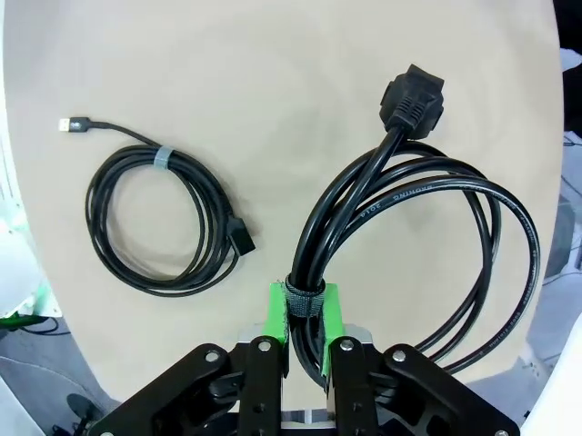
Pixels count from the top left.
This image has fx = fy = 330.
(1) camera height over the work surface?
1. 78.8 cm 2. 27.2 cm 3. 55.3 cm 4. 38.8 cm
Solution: 2
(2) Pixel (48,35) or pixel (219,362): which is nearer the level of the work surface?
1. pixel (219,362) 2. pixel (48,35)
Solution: 2
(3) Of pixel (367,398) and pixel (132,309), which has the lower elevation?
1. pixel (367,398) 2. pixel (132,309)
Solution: 2
